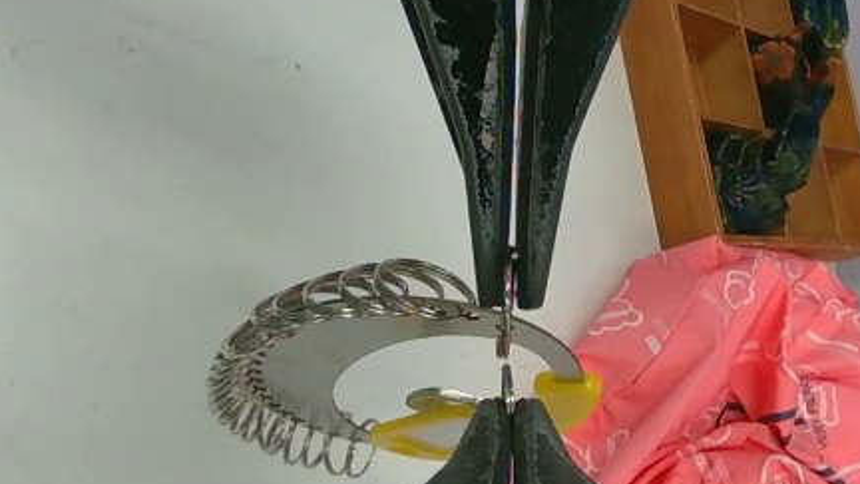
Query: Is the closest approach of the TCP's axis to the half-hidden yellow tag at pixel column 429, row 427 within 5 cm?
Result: yes
